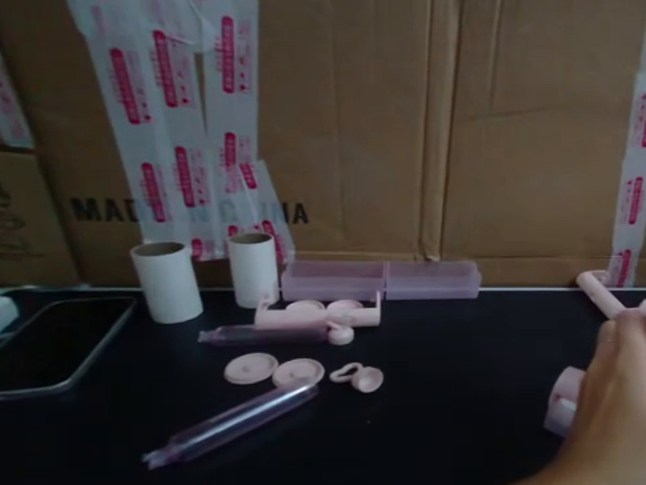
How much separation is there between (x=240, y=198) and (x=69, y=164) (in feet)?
0.522

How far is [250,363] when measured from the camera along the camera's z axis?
1.420ft

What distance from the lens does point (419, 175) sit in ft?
1.597

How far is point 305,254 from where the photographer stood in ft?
1.887

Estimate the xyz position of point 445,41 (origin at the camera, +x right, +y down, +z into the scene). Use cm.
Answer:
(11.4, -26.4, 40.7)

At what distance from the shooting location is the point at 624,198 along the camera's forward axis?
457mm

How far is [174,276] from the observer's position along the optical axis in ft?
1.692

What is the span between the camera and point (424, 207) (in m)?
0.510

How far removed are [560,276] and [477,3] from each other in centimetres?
43.3

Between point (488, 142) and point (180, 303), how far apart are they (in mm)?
391

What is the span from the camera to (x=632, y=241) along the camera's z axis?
0.486 metres

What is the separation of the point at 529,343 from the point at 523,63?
1.400 ft

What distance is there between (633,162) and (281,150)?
0.406 metres

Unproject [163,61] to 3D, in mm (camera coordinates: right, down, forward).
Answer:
(-135, -220, 469)

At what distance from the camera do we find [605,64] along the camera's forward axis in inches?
15.10

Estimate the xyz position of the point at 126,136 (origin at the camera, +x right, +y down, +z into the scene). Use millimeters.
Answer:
(-178, -139, 520)

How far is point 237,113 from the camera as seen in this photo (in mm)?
482
